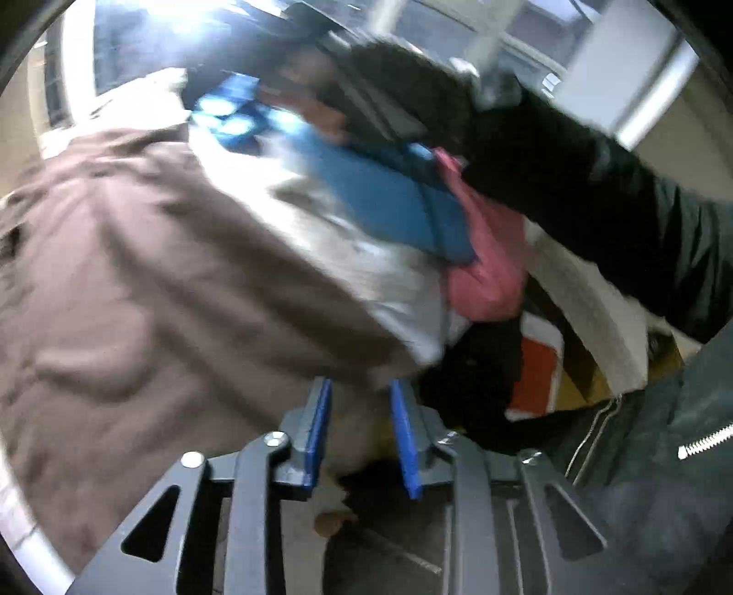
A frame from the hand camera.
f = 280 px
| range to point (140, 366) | 14cm |
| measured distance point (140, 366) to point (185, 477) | 13cm |
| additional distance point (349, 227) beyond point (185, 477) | 17cm |
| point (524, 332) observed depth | 71cm |
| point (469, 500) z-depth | 5cm |
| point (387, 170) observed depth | 19cm |
